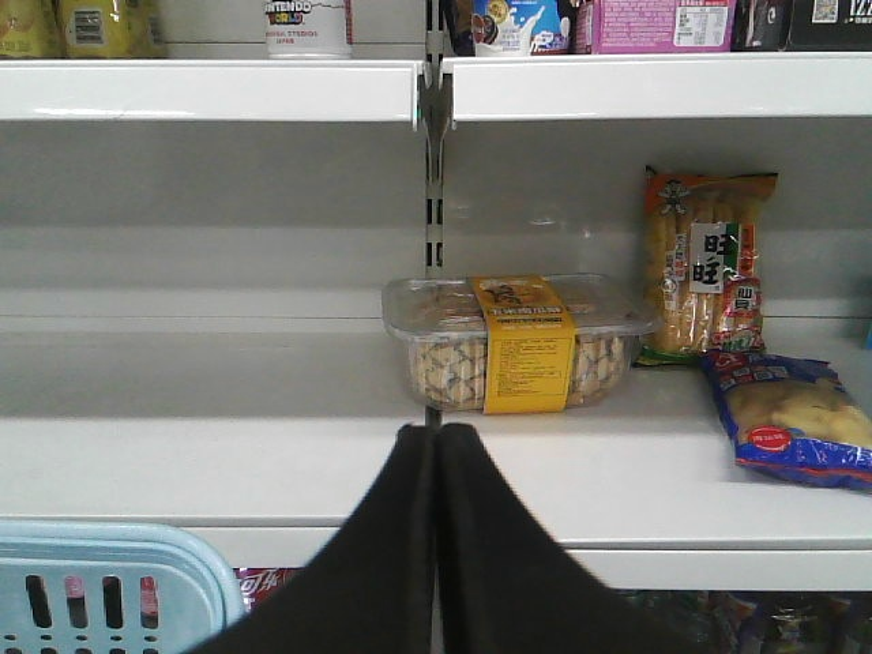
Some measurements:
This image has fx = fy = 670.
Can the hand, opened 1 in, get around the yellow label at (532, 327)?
No

